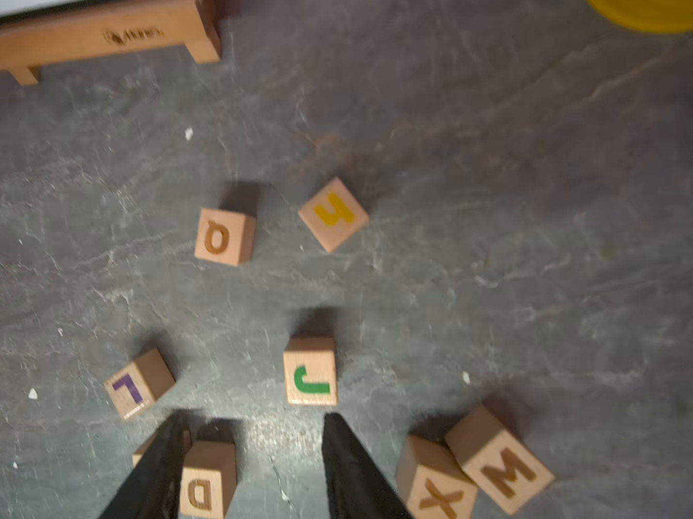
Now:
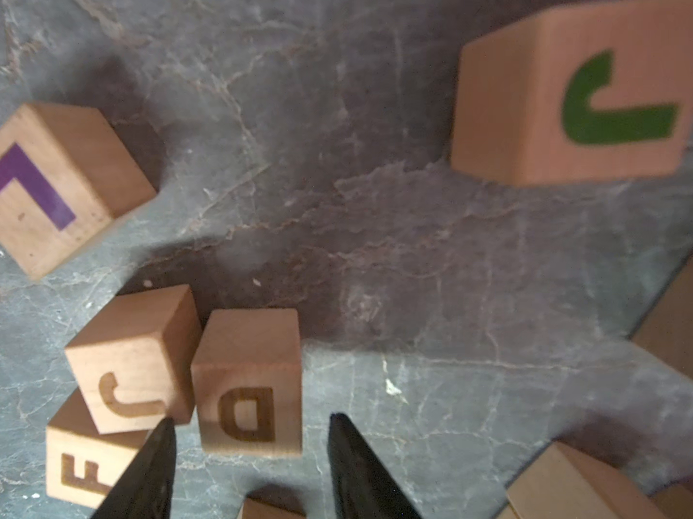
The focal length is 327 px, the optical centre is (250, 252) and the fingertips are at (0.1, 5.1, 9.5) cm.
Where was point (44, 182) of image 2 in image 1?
[134, 387]
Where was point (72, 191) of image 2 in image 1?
[143, 390]
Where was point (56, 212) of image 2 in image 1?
[136, 397]
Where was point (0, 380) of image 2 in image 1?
[91, 470]
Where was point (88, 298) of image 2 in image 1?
[140, 428]
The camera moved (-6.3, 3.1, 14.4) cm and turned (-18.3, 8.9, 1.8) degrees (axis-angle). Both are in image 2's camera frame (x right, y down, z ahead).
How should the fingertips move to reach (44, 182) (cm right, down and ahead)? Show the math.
Match in image 1: (134, 387)
Lens distortion: small, but non-square pixels can throw off triangulation
Estimated depth ≈ 7.5 cm
Right of the camera = (x - centre x) × depth / focal length = (44 - 250) × 7.5 / 327 = -4.7 cm
Down from the camera = (y - centre y) × depth / focal length = (182 - 252) × 7.5 / 327 = -1.6 cm
Offset = (right, down, depth) - fingertips = (-4.7, -1.6, 7.5) - (0.1, 5.1, 9.5) = (-4.8, -6.7, -2.0) cm
Is that point where the fingertips would close? no
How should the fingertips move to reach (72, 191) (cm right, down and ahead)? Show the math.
Match in image 1: (143, 390)
Lens distortion: small, but non-square pixels can throw off triangulation
Estimated depth ≈ 7.6 cm
Right of the camera = (x - centre x) × depth / focal length = (72 - 250) × 7.6 / 327 = -4.1 cm
Down from the camera = (y - centre y) × depth / focal length = (191 - 252) × 7.6 / 327 = -1.4 cm
Offset = (right, down, depth) - fingertips = (-4.1, -1.4, 7.6) - (0.1, 5.1, 9.5) = (-4.2, -6.5, -1.9) cm
Is that point where the fingertips would close? no
